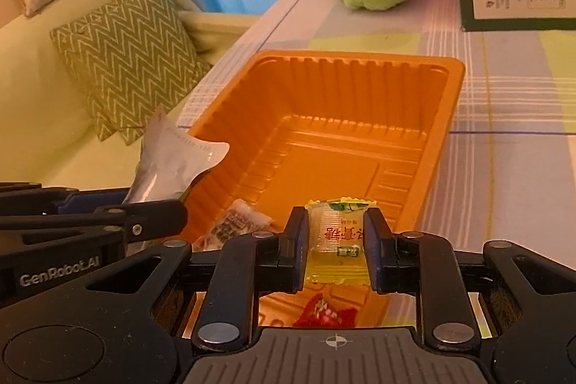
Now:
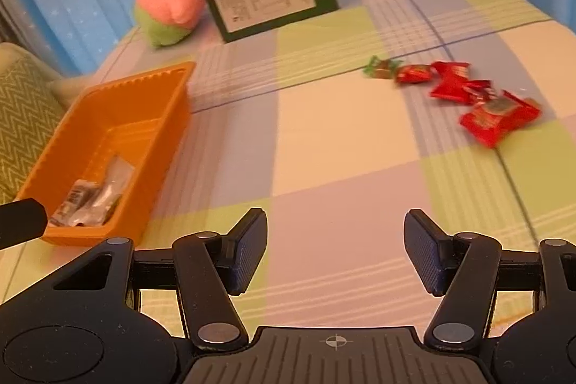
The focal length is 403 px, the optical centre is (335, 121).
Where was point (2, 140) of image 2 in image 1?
[113, 67]
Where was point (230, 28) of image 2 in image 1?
[477, 13]
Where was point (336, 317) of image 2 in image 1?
out of view
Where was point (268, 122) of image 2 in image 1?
[561, 188]
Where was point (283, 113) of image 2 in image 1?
out of view
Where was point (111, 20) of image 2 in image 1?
out of view
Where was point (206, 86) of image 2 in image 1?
hidden
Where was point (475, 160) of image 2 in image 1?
out of view
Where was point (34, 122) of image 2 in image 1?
[156, 54]
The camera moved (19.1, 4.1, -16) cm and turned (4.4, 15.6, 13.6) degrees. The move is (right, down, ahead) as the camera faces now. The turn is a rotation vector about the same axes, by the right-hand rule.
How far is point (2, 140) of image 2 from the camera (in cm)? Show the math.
In image 1: (113, 67)
Lens distortion: too large to triangulate
Depth ~ 97.6 cm
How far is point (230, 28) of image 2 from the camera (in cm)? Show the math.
In image 1: (477, 13)
Lens distortion: too large to triangulate
Depth ~ 65.2 cm
